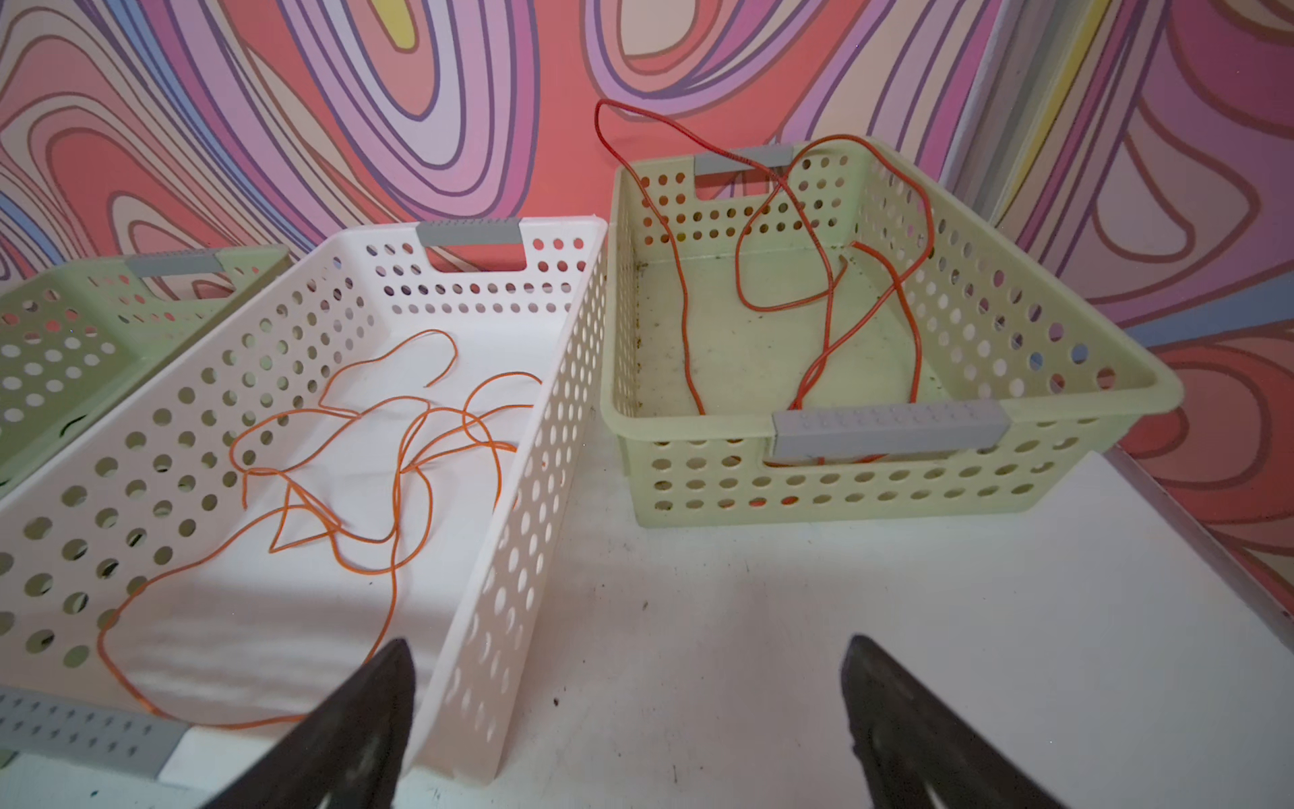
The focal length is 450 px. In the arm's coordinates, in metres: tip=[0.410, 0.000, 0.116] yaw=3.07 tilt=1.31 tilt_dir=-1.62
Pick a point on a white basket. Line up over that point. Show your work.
White basket: at (524, 456)
Spot straight below the gripper: (644, 780)
Error right in the picture ≈ -0.035 m
Error up in the picture ≈ 0.075 m
Picture right, in the arm's axes = (cos(yaw), sin(yaw)) = (cos(3.07), sin(3.07)) = (-0.997, 0.072)
Picture up, in the arm's axes = (-sin(yaw), cos(yaw)) = (-0.072, -0.997)
Move = error right × picture right + error up × picture up = -0.035 × (-0.997, 0.072) + 0.075 × (-0.072, -0.997) = (0.029, -0.077) m
New position = tip + move = (0.410, 0.000) + (0.029, -0.077) = (0.439, -0.077) m
Length of the move = √(0.029² + (-0.077)²) = 0.082 m
Lined up to begin with (within 0.02 m)? 0.082 ≥ 0.02, so no
